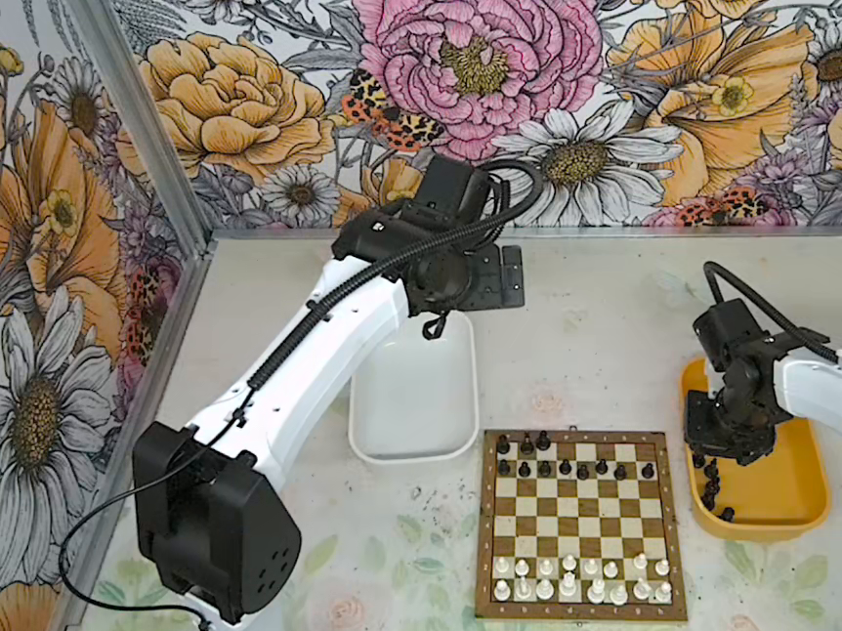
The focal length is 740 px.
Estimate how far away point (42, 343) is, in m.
0.881
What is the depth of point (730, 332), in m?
0.791
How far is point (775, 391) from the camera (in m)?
0.696
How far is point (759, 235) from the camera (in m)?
1.276
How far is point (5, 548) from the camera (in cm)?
81.4
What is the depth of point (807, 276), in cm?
121.5
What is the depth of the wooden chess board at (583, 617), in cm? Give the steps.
Physical span ~ 23.9 cm
Edge pixels: (477, 616), (689, 618)
Span in the image = sqrt((689 - 477)**2 + (618 - 616)**2) = 212 px
Distance = focal length * physical span / span in the image = 740 * 23.9 / 212 = 83.4 cm
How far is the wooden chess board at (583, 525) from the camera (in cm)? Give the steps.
Physical span ~ 23.5 cm
Edge pixels: (582, 619), (584, 431)
Span in the image = sqrt((584 - 582)**2 + (619 - 431)**2) = 188 px
Distance = focal length * physical span / span in the image = 740 * 23.5 / 188 = 92.5 cm
